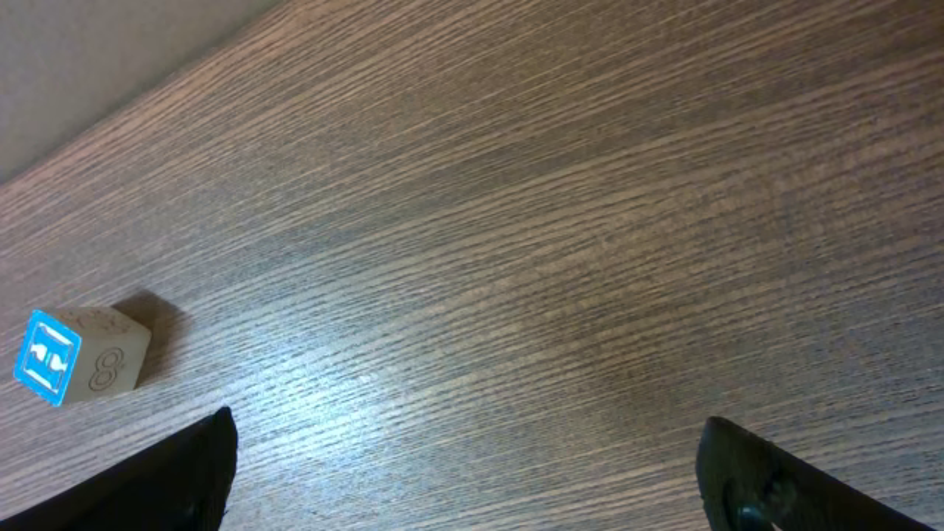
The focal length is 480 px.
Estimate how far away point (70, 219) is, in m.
0.220
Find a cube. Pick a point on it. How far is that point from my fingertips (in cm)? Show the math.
Where the fingertips would meet: pixel (466, 439), depth ≈ 9.5 cm
Cube: pixel (80, 360), depth ≈ 17.7 cm
Forward = object depth - fingertip depth = 17.7 - 9.5 = 8.2 cm
Right of the fingertips ≈ -14.5 cm
Down from the fingertips ≈ 0.1 cm
Distance = sqrt(forward^2 + right^2 + down^2) = sqrt(8.2^2 + (-14.5)^2 + 0.1^2) = 16.7 cm
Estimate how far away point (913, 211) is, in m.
0.135
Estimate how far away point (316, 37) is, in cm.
19.0
